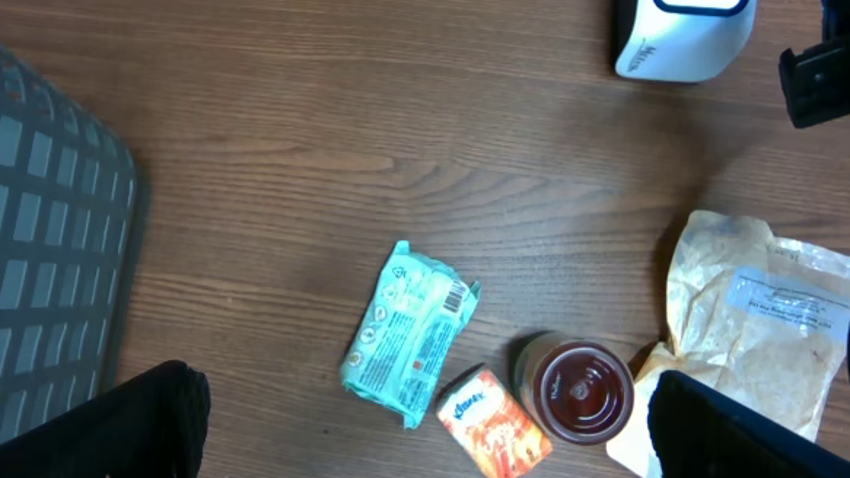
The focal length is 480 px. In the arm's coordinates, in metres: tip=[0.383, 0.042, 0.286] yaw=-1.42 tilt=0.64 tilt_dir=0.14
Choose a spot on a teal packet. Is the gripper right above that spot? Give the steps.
Teal packet: at (420, 309)
Where the gripper would land: (419, 333)
Error right in the image ≈ 0.001 m
Error up in the image ≈ 0.018 m
Image right, in the arm's axes = (cos(yaw), sin(yaw)) = (cos(-1.42), sin(-1.42)) = (0.150, -0.989)
Image up, in the arm's axes = (-sin(yaw), cos(yaw)) = (0.989, 0.150)
Move = error right × image right + error up × image up = 0.001 × (0.150, -0.989) + 0.018 × (0.989, 0.150) = (0.018, 0.002) m
Target = tip + move = (0.383, 0.042) + (0.018, 0.002) = (0.401, 0.044) m
Distance to move = √(0.018² + 0.002²) = 0.018 m
Lined up (within 0.02 m)? 0.018 < 0.02, so yes
